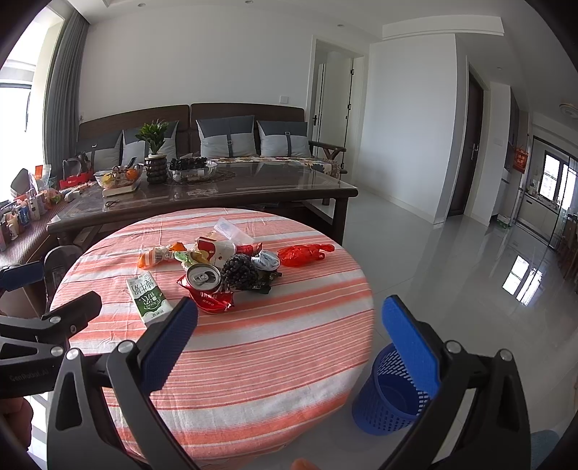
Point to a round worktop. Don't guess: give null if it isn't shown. 252,361
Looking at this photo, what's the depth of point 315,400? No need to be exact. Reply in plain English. Around 21 cm.
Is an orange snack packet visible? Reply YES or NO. YES
